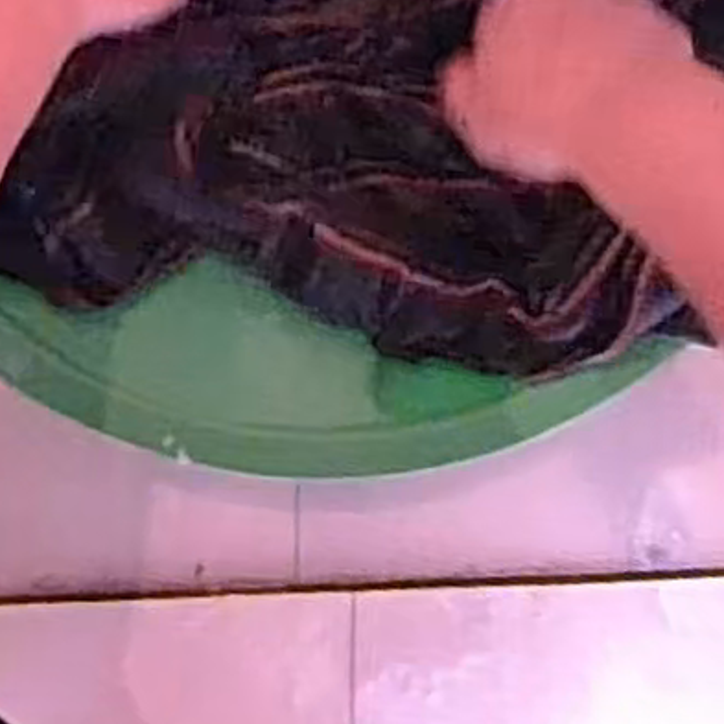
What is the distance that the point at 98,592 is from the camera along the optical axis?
76.2 centimetres

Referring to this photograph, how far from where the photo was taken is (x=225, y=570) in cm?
76.6

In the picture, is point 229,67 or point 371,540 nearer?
point 229,67

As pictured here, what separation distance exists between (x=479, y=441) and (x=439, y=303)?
3.04 inches

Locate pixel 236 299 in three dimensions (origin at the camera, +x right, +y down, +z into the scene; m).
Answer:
(-0.056, -0.029, 0.583)

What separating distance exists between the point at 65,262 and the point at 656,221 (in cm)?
26.2

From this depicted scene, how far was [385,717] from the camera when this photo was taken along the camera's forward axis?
0.79 metres

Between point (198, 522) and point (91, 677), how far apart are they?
10.3 centimetres

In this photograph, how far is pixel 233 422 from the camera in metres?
0.59

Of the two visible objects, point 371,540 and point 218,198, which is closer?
point 218,198

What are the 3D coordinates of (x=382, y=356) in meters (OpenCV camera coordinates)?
(0.010, -0.003, 0.599)

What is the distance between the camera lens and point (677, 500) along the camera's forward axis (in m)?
0.75

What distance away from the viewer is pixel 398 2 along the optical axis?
59.5 cm

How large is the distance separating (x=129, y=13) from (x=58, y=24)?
0.143 feet

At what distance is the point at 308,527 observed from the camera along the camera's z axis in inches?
30.04

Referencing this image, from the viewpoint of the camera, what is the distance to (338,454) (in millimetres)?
608

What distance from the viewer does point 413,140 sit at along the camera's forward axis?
600 millimetres

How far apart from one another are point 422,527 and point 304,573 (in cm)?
7.3

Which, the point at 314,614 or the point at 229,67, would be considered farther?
the point at 314,614

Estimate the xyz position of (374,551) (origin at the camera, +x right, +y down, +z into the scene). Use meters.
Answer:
(0.009, 0.109, 0.767)

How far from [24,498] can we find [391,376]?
26.1cm
